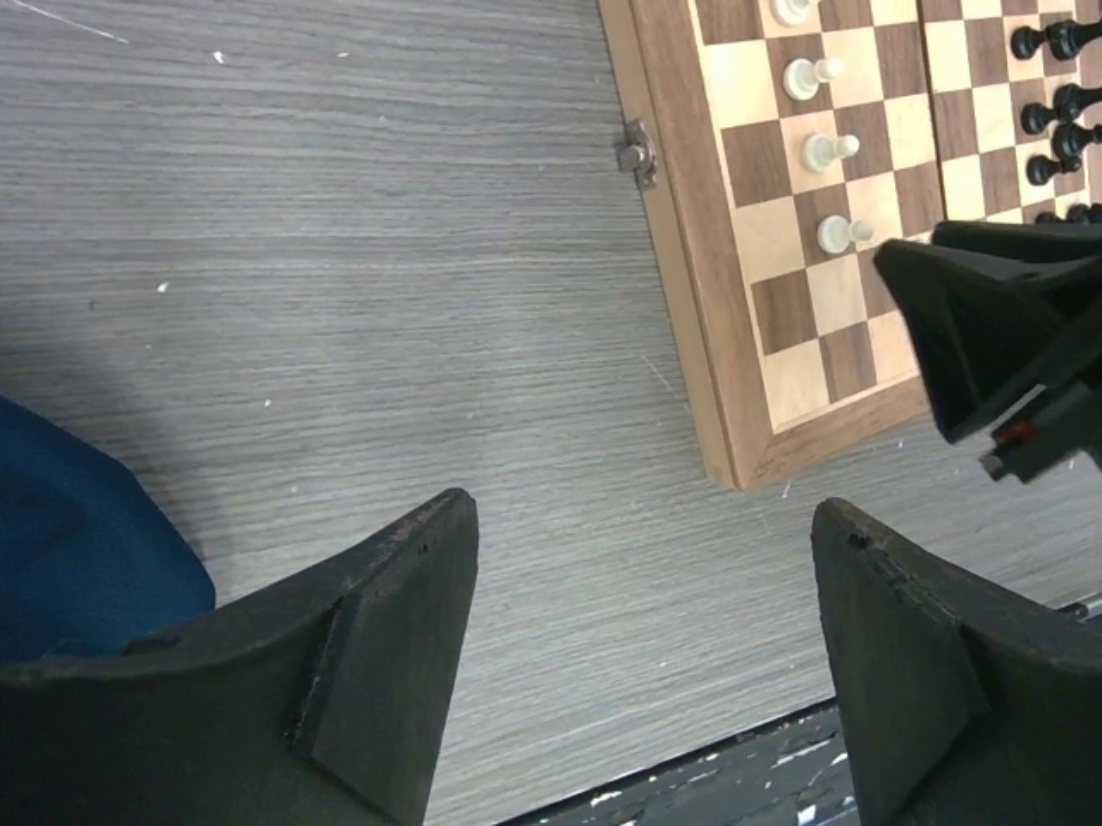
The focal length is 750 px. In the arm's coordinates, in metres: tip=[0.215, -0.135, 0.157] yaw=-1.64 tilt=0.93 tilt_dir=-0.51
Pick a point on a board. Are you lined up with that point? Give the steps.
Board: at (798, 365)
Going straight down, the gripper lands at: (447, 444)
Gap right in the picture ≈ 0.142 m
Gap up in the picture ≈ 0.030 m
Picture right, in the arm's axes = (cos(yaw), sin(yaw)) = (cos(-1.64), sin(-1.64)) = (-0.069, -0.998)
Picture up, in the arm's axes = (-sin(yaw), cos(yaw)) = (0.998, -0.069)
Move = gap right * picture right + gap up * picture up = 0.142 * (-0.069, -0.998) + 0.030 * (0.998, -0.069) = (0.020, -0.144) m
New position = tip + move = (0.215, -0.135) + (0.020, -0.144) = (0.235, -0.279) m
Length of the move = sqrt(0.020^2 + (-0.144)^2) = 0.145 m
Lined up (within 0.02 m)? 0.145 >= 0.02, so no
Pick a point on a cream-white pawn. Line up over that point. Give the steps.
Cream-white pawn: at (823, 150)
Going straight down, the gripper lands at: (447, 444)
Gap right in the picture ≈ 0.146 m
Gap up in the picture ≈ 0.118 m
Picture right, in the arm's axes = (cos(yaw), sin(yaw)) = (cos(-1.64), sin(-1.64)) = (-0.069, -0.998)
Picture up, in the arm's axes = (-sin(yaw), cos(yaw)) = (0.998, -0.069)
Move = gap right * picture right + gap up * picture up = 0.146 * (-0.069, -0.998) + 0.118 * (0.998, -0.069) = (0.108, -0.154) m
New position = tip + move = (0.215, -0.135) + (0.108, -0.154) = (0.323, -0.289) m
Length of the move = sqrt(0.108^2 + (-0.154)^2) = 0.188 m
Already lined up (within 0.02 m)? 0.188 >= 0.02, so no
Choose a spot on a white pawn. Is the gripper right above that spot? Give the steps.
White pawn: at (839, 233)
Going straight down, the gripper lands at: (447, 444)
Gap right in the picture ≈ 0.158 m
Gap up in the picture ≈ 0.086 m
Picture right, in the arm's axes = (cos(yaw), sin(yaw)) = (cos(-1.64), sin(-1.64)) = (-0.069, -0.998)
Picture up, in the arm's axes = (-sin(yaw), cos(yaw)) = (0.998, -0.069)
Move = gap right * picture right + gap up * picture up = 0.158 * (-0.069, -0.998) + 0.086 * (0.998, -0.069) = (0.075, -0.164) m
New position = tip + move = (0.215, -0.135) + (0.075, -0.164) = (0.290, -0.299) m
Length of the move = sqrt(0.075^2 + (-0.164)^2) = 0.180 m
Lined up (within 0.02 m)? 0.180 >= 0.02, so no
